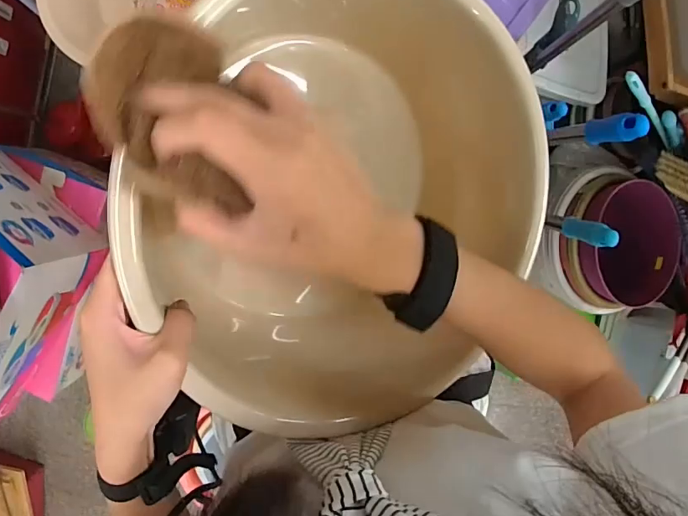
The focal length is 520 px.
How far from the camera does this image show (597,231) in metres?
0.491

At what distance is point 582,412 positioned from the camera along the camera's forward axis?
1.053 ft

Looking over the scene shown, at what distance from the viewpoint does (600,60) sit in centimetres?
94.6

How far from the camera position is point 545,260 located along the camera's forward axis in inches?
36.08

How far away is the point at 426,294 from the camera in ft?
0.941

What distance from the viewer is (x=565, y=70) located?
0.949 metres

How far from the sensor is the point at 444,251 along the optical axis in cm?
29.2

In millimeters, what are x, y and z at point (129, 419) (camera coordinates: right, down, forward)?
(-120, 97, 271)

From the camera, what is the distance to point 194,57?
25.2cm

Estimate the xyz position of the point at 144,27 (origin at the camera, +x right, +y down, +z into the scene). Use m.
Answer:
(-0.094, -0.116, 0.225)

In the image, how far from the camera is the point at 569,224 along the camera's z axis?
0.558 m
